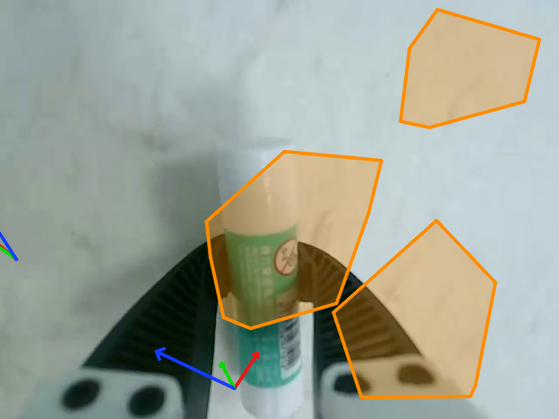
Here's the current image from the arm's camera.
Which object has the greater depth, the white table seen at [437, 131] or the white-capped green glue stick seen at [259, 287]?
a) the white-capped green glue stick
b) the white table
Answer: b
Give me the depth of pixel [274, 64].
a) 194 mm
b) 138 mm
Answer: b
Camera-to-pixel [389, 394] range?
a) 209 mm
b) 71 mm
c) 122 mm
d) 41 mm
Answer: b
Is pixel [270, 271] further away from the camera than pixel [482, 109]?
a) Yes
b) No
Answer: b
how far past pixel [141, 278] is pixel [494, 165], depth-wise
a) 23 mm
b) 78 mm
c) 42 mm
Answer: a
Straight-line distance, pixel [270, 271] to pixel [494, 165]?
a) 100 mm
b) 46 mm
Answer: a
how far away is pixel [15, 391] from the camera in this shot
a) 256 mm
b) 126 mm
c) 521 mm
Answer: b
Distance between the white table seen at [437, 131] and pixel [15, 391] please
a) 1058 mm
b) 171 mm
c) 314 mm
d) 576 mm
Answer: b
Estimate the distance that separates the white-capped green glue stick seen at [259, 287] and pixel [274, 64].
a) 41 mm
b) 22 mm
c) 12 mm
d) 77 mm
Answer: d
